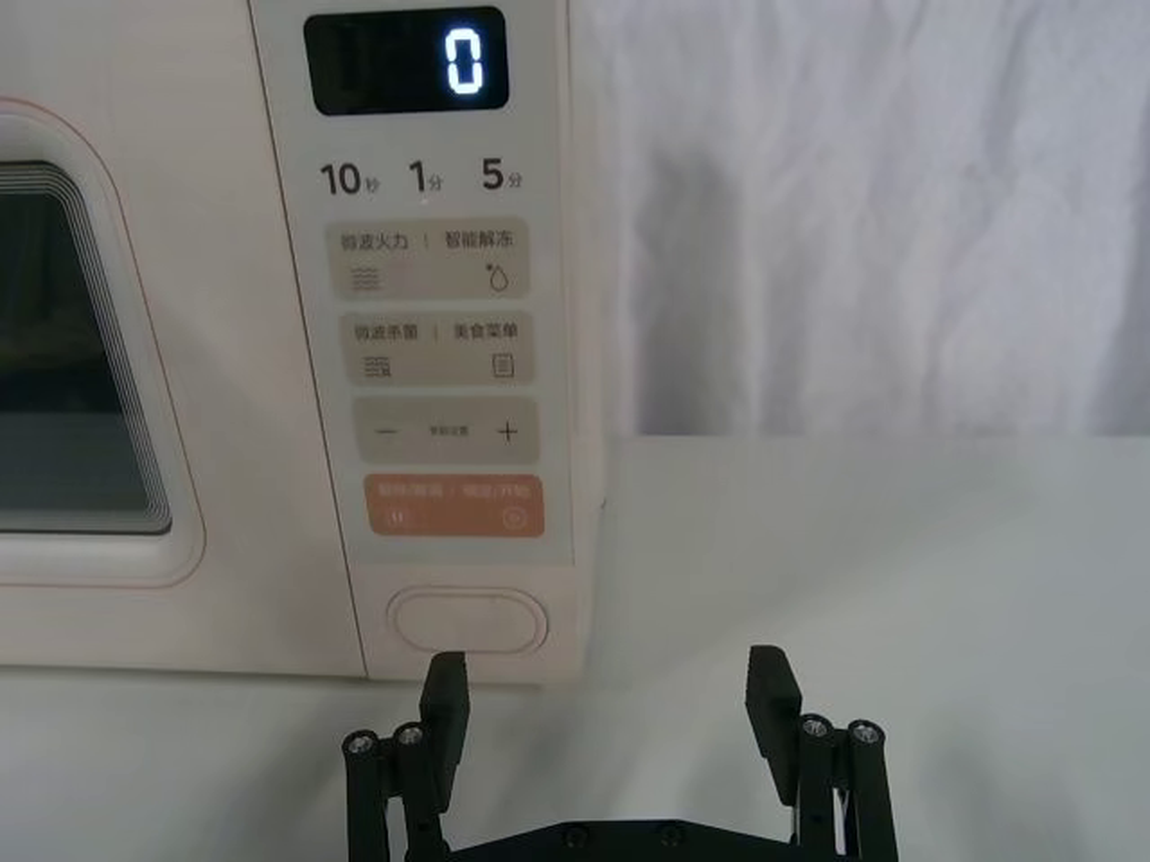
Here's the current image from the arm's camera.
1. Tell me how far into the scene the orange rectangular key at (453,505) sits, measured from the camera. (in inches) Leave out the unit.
9.1
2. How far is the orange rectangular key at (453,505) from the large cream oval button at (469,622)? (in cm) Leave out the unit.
4.7
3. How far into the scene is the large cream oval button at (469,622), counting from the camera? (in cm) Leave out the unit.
24.9
